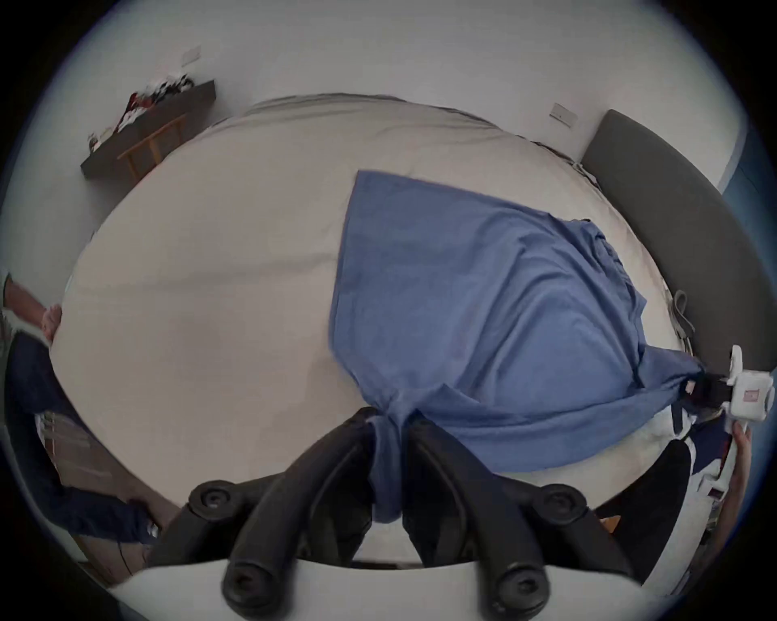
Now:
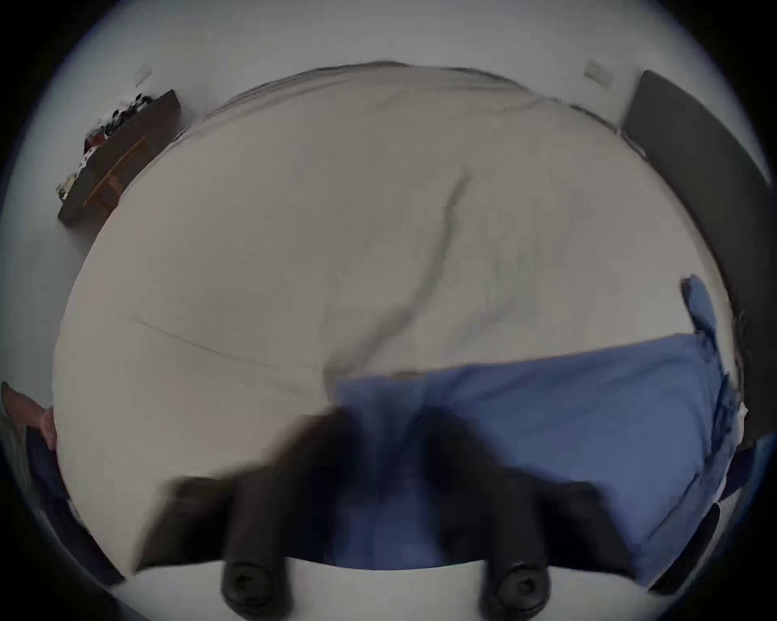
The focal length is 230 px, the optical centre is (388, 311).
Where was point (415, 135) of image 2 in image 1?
[393, 153]
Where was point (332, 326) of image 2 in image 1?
[348, 209]
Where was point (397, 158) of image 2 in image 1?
[381, 163]
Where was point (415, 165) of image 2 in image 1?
[389, 166]
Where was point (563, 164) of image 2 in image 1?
[482, 172]
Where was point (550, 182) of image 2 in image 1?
[464, 179]
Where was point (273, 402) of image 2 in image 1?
[320, 227]
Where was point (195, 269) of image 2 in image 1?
[276, 191]
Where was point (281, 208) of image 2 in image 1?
[324, 174]
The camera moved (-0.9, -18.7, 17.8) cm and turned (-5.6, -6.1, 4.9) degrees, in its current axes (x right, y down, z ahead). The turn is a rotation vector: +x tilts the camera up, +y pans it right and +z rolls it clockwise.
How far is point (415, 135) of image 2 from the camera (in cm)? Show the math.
Same point in image 1: (393, 153)
Lens distortion: too large to triangulate
Depth: about 22.5 cm
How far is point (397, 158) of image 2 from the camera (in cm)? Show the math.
Same point in image 1: (381, 163)
Lens distortion: too large to triangulate
Depth: about 20.0 cm
